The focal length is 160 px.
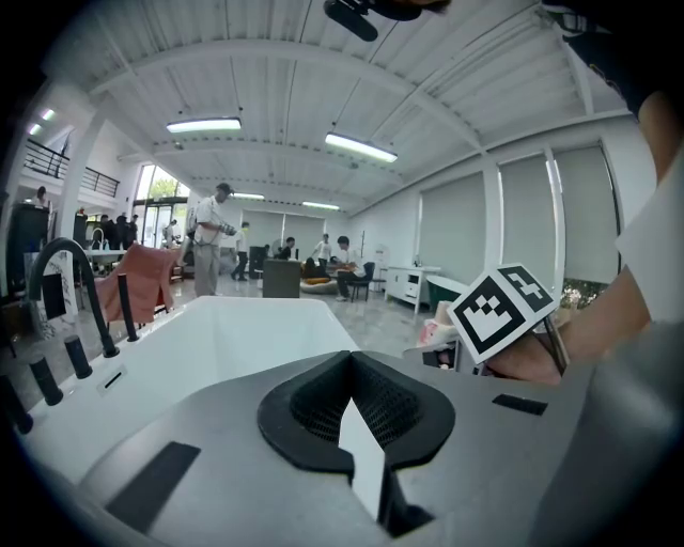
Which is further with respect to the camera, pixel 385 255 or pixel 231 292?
pixel 385 255

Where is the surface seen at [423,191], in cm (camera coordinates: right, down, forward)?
(174.1, -180.6, 318.2)

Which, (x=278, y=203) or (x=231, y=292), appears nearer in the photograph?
(x=231, y=292)

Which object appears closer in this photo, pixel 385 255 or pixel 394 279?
pixel 394 279

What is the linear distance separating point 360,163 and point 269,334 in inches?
136.28

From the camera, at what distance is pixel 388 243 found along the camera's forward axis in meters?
4.20

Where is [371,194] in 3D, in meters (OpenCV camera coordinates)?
(0.807, -2.436, 4.744)

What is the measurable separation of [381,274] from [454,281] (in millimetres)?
1906

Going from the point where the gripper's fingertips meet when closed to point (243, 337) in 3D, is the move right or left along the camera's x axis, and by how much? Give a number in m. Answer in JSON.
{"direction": "left", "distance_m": 0.576}

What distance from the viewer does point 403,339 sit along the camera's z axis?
5.579 ft

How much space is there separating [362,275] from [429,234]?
164.3cm

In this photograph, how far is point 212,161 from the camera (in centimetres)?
267.1

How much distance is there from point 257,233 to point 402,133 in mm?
4756

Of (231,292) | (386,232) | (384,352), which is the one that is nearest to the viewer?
(384,352)

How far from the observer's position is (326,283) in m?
3.64

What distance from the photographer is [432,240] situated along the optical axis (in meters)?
3.04

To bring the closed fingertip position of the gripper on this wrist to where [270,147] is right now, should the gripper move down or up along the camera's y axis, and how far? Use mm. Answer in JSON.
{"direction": "up", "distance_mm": 2361}

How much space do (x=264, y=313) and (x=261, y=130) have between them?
3011 millimetres

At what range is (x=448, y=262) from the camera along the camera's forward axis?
2.69 meters

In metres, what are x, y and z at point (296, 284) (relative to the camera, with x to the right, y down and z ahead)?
(-0.629, 0.157, 2.022)

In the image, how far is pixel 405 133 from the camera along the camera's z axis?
78.06 inches

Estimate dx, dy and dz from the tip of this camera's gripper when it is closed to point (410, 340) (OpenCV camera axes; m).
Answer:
(0.728, 0.712, 1.563)

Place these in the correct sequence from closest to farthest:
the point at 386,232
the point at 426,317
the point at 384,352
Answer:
the point at 384,352, the point at 426,317, the point at 386,232

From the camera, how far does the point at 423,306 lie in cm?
308.5

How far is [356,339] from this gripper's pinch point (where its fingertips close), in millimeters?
1693

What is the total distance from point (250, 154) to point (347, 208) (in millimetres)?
3363

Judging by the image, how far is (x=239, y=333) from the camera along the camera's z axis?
0.77 meters
